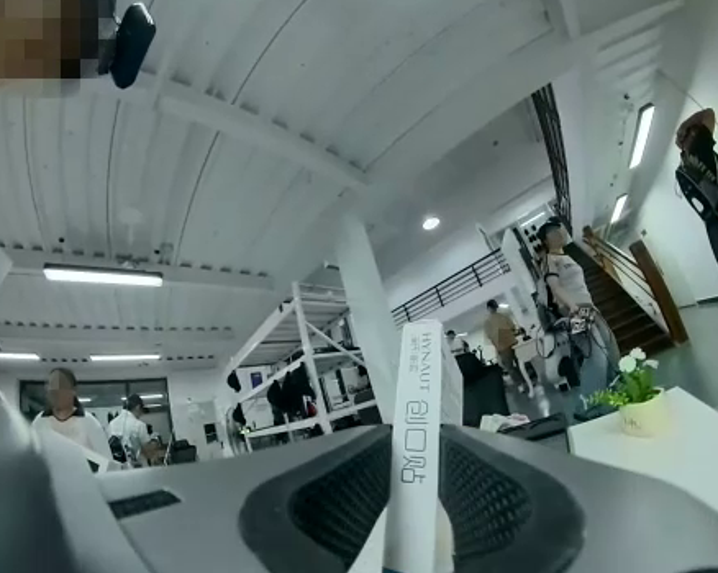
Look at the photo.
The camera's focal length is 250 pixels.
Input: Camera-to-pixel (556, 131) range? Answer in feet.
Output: 8
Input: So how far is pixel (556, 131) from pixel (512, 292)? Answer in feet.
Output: 15
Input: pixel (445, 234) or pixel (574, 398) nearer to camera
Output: pixel (574, 398)
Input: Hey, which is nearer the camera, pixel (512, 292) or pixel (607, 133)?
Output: pixel (607, 133)
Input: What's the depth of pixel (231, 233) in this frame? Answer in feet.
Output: 8
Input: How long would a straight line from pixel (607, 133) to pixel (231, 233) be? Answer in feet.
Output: 14
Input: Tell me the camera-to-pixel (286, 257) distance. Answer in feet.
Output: 10
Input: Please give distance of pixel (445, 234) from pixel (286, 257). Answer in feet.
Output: 20
